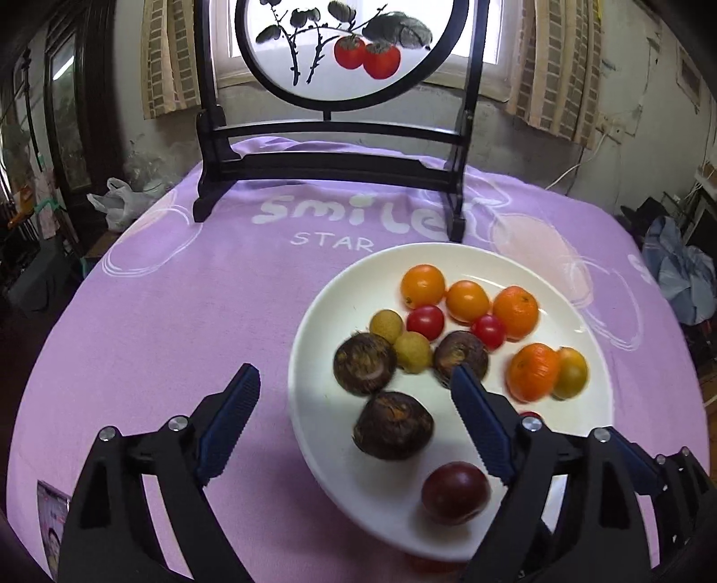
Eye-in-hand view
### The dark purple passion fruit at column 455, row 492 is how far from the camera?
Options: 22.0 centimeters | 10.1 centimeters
10.1 centimeters

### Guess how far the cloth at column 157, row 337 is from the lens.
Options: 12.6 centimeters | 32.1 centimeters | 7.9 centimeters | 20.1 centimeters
20.1 centimeters

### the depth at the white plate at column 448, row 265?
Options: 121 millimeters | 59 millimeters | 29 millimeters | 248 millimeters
248 millimeters

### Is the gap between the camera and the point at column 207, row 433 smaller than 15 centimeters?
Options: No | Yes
Yes

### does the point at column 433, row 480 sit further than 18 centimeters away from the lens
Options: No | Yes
No

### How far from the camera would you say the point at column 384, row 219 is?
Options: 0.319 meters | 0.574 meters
0.319 meters

